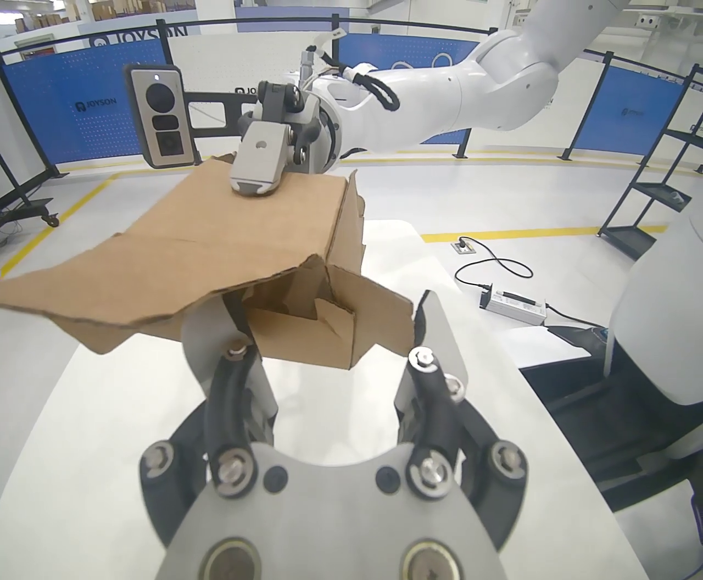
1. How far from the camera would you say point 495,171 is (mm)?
Close to 2683 millimetres.
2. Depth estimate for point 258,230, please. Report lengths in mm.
Estimated at 101 millimetres.
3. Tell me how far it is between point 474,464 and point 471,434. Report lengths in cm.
It's about 0.7 centimetres.
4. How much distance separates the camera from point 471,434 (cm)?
I'd estimate 6.9 centimetres.
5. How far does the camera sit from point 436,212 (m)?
It's 2.009 metres away.
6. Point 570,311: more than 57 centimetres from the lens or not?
Yep.
